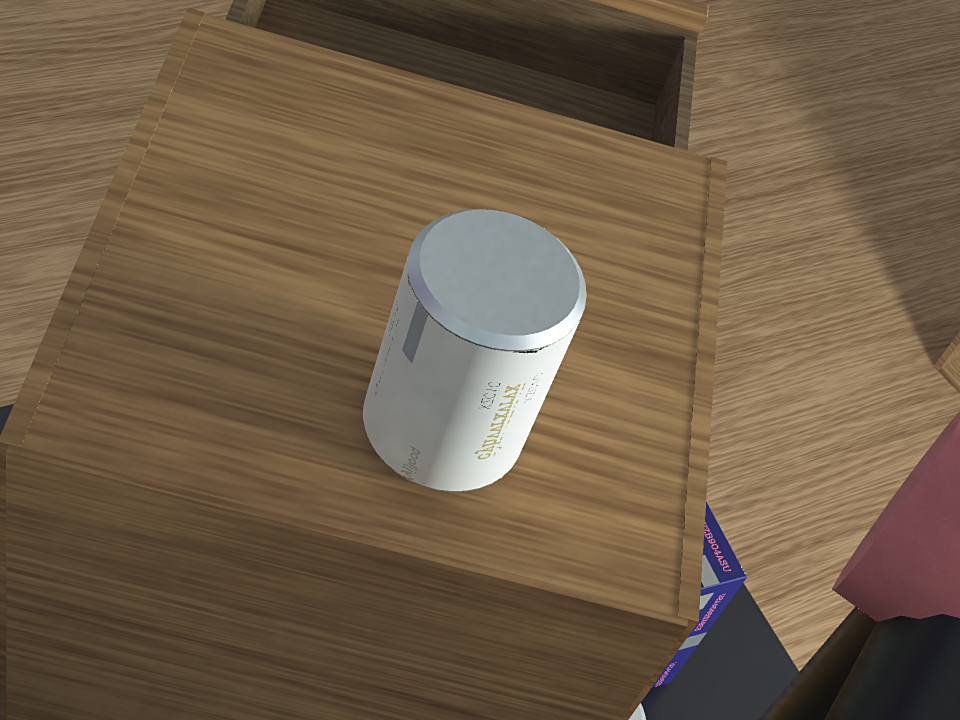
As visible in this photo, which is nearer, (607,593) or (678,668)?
(607,593)

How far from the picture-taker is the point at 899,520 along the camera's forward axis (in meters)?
0.503

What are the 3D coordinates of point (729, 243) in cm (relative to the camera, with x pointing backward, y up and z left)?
(-257.6, 19.4, -41.6)

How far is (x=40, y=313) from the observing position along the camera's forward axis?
216.0 cm

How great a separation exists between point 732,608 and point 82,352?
67.9 cm

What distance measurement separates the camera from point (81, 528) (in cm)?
67.8

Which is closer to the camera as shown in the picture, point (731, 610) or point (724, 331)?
point (731, 610)

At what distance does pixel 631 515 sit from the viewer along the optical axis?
69.6 cm

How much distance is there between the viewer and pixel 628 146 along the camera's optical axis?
849 millimetres

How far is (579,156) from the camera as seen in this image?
2.737ft

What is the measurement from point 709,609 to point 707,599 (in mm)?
21

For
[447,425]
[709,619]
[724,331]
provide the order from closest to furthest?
[447,425]
[709,619]
[724,331]

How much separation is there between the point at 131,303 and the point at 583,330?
21.7 centimetres

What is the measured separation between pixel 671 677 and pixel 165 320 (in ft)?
1.929

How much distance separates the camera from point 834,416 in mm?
2393

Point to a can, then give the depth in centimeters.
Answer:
[471, 348], 59.9 centimeters

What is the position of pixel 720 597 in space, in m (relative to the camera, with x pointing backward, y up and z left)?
(-1.048, -0.161, -0.163)

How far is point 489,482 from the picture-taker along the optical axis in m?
0.681
